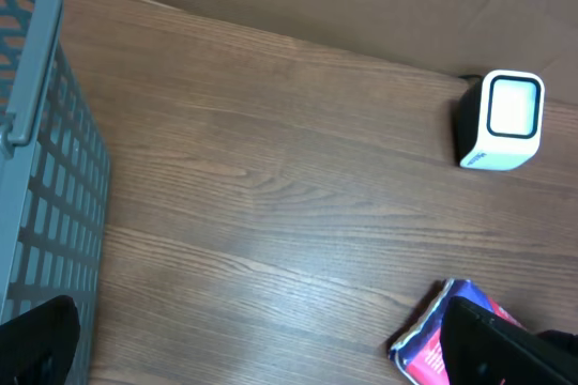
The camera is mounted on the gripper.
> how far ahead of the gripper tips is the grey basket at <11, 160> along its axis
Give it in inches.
4.9 inches
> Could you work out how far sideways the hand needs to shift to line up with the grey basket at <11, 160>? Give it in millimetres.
147 millimetres to the left
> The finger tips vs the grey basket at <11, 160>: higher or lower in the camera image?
lower
